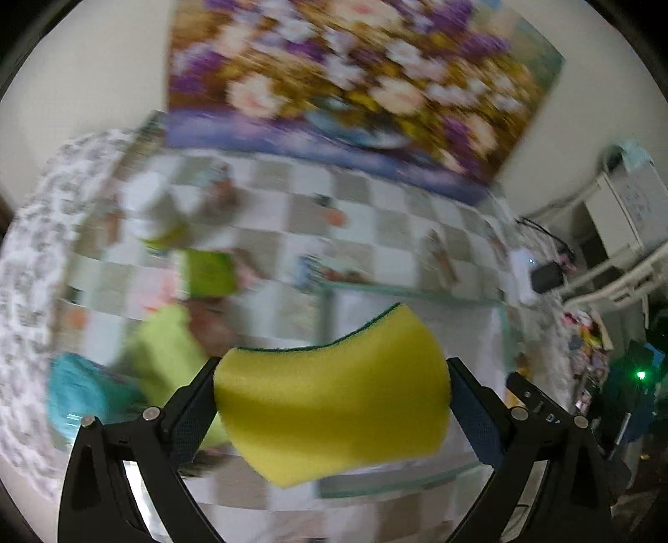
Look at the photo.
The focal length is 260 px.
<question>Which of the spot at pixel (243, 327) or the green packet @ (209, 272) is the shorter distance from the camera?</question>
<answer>The green packet @ (209, 272)</answer>
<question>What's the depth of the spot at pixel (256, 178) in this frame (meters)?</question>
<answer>About 0.339 metres</answer>
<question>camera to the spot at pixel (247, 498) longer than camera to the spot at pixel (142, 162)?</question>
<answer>No</answer>
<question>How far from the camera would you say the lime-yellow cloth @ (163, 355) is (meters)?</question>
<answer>About 0.190 metres</answer>
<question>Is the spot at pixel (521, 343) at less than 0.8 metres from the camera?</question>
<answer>Yes</answer>
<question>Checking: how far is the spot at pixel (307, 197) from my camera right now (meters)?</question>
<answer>About 0.347 metres</answer>
